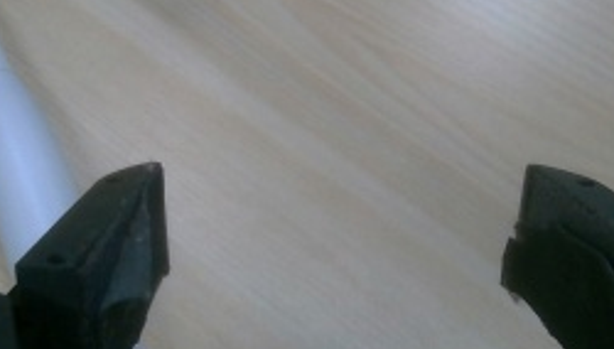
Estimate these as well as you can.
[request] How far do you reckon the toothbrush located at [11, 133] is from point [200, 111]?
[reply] Approximately 2.5 in
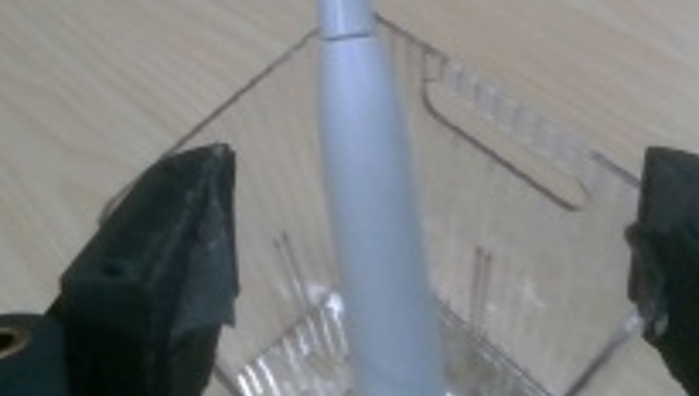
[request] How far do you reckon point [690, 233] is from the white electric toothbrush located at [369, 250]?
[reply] Approximately 4.4 in
